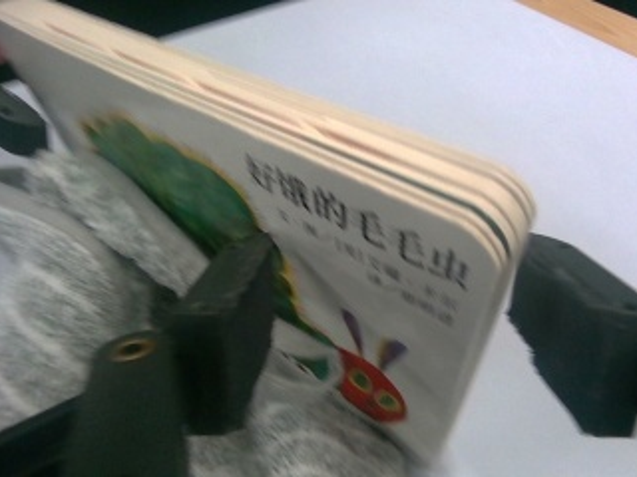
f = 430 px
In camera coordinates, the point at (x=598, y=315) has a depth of 6 cm.
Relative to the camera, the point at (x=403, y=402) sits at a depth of 13 cm.
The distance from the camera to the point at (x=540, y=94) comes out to 29 cm.
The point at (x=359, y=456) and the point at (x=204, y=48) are 38 cm apart.
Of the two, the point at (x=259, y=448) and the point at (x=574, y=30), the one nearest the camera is the point at (x=259, y=448).
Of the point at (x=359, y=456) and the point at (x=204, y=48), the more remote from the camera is the point at (x=204, y=48).
